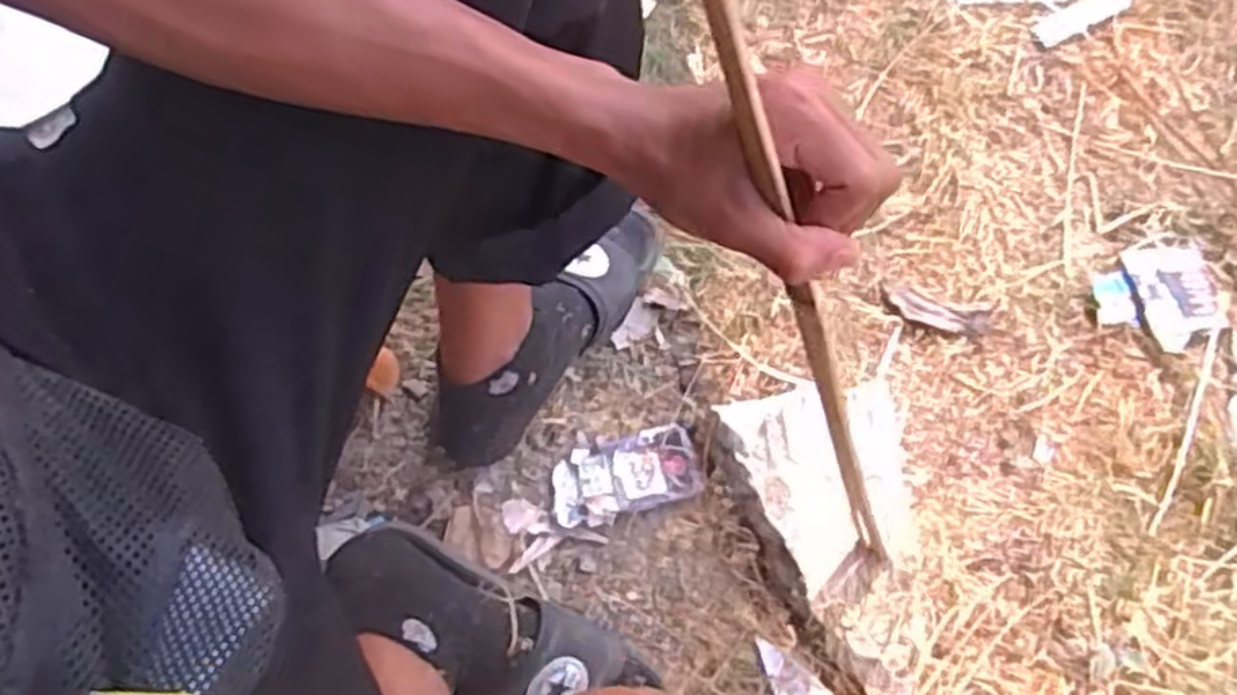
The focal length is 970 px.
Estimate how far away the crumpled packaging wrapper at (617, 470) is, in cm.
73.7
